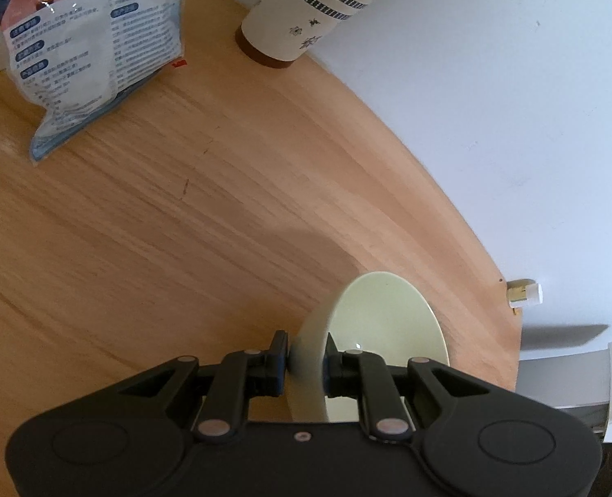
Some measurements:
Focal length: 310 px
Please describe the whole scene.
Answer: A black two-fingered gripper is at the bottom of the view, with the rim of a pale green bowl between its fingers. The bowl is on a wood-grain surface with a curved edge, and a printed plastic pouch and a patterned white cup are near the top. A pale, plain surface lies beyond the edge on the right.
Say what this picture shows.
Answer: A black gripper has its jaws around the edge of a pale green bowl on a wooden surface, with a printed plastic pouch and a patterned cup farther away.
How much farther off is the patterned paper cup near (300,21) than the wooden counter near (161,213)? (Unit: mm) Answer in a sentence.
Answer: It's 29mm deeper.
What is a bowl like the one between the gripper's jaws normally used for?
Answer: Holding or serving food
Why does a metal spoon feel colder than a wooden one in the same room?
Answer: Metal conducts heat away from your hand faster than wood does.
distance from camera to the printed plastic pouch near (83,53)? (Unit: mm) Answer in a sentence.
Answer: It's roughly 101mm from the lens.
